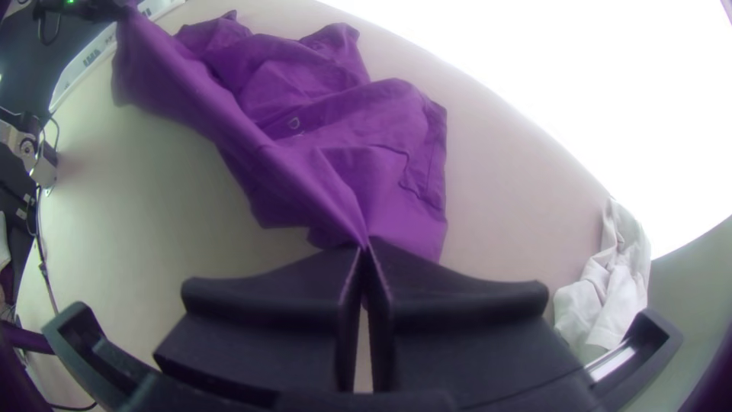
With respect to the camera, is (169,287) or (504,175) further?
(504,175)

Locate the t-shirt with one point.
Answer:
(305,144)

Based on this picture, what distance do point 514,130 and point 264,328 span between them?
1.302 ft

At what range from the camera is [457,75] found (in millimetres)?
384

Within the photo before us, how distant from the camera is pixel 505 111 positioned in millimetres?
360

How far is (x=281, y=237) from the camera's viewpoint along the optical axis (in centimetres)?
23.9

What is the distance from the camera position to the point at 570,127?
1.229 feet

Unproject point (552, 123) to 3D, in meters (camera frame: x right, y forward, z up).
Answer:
(0.323, 0.367, 0.089)

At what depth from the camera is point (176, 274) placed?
8.02 inches

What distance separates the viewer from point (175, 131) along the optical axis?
11.14 inches

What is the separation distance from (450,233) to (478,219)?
4.0 centimetres

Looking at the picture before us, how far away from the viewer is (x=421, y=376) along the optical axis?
2.9 cm

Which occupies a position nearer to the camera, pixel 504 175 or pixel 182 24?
pixel 504 175

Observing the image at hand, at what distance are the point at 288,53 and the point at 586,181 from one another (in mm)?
484

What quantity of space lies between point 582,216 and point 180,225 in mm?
525

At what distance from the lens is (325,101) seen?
24.3 centimetres

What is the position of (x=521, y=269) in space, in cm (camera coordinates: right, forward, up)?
(17.5, 24.5, -10.7)
